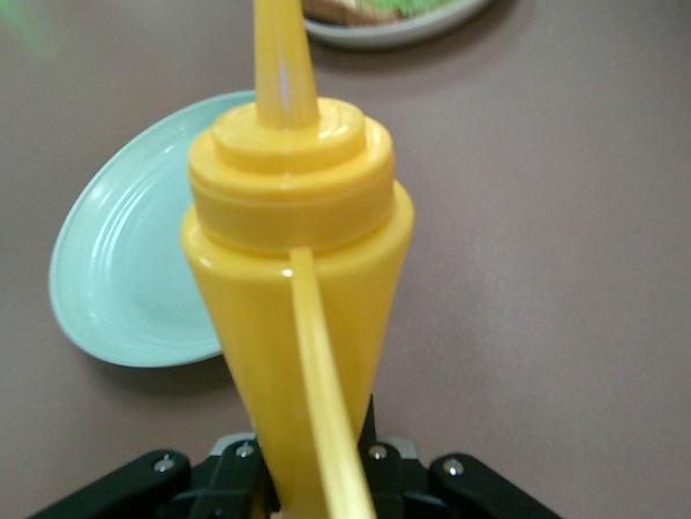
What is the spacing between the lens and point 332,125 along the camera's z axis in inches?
3.51

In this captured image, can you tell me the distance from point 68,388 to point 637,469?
11.20 inches

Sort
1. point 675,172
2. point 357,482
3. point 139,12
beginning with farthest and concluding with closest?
point 139,12, point 675,172, point 357,482

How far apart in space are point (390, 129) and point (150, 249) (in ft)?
0.571

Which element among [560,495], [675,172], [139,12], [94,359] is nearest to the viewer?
[560,495]

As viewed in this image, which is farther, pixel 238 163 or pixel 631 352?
pixel 631 352

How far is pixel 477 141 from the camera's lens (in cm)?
27.1

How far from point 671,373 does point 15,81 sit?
0.623 meters

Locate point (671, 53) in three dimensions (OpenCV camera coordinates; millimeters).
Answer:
(200, -126, 266)

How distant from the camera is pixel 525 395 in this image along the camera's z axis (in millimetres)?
190

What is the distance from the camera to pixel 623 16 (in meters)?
0.294

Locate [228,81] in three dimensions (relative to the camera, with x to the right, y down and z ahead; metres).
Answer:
(-0.098, -0.151, 0.376)

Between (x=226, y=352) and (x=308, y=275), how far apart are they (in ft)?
0.107

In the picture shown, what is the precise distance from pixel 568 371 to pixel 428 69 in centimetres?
22.7

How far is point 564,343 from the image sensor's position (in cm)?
19.7

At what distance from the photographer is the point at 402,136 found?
0.948 ft

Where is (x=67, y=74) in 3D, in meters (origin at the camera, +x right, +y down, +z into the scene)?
(-0.286, -0.191, 0.460)

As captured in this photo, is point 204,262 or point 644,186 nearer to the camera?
point 204,262

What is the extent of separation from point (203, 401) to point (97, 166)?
0.237 m

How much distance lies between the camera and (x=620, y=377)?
7.24 inches

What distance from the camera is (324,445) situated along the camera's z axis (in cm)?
7.2

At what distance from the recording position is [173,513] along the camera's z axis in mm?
104

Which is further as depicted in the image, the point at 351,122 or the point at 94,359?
the point at 94,359
